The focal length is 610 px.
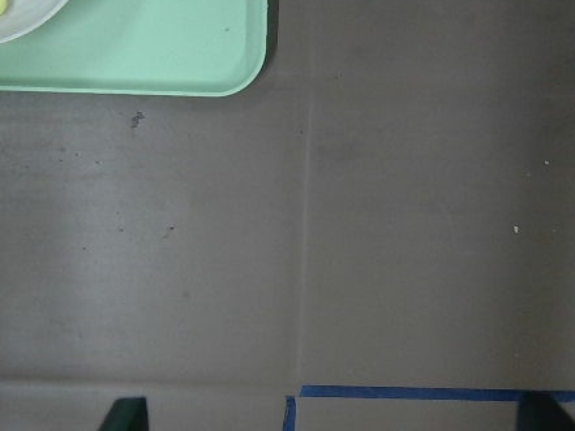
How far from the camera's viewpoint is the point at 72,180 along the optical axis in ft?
1.404

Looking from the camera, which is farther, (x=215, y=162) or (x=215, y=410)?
(x=215, y=410)

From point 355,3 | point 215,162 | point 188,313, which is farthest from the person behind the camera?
point 188,313

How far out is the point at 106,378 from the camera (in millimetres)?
466

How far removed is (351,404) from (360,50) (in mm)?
268

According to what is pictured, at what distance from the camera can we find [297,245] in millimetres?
443

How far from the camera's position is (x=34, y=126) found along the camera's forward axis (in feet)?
1.372

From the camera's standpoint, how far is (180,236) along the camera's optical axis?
17.30 inches

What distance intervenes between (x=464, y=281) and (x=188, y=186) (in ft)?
0.704

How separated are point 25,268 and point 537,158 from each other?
378 mm

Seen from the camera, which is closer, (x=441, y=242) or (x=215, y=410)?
(x=441, y=242)

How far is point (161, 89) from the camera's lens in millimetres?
412

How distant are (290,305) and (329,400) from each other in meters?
0.085

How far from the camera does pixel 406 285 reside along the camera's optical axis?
45.2 centimetres

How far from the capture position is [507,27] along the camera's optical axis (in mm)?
406

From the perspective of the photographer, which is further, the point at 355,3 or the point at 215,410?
the point at 215,410

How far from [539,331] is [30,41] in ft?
1.384

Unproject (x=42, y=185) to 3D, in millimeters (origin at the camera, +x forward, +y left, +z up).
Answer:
(428, 174, 21)

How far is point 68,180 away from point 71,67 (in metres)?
0.079

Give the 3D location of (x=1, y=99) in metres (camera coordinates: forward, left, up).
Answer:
(0.413, 0.197, 0.080)

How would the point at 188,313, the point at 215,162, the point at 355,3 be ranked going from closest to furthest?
1. the point at 355,3
2. the point at 215,162
3. the point at 188,313

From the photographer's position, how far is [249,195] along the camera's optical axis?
0.433 meters

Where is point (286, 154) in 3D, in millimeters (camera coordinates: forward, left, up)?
(426, 1, 43)
